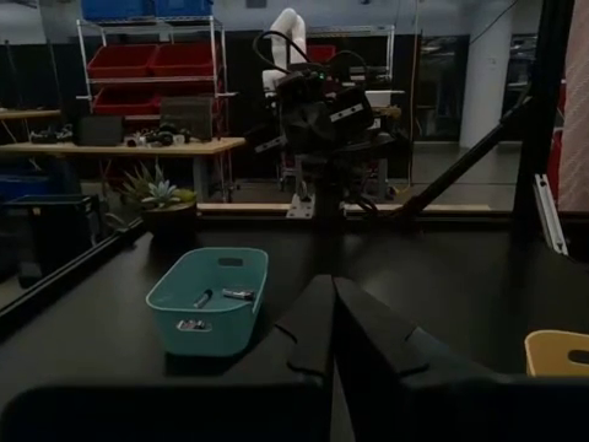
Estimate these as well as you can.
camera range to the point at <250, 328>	15.9 inches
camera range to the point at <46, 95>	153.2 inches
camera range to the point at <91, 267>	23.8 inches
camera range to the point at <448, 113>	168.8 inches
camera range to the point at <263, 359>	2.5 inches
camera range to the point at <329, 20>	157.6 inches
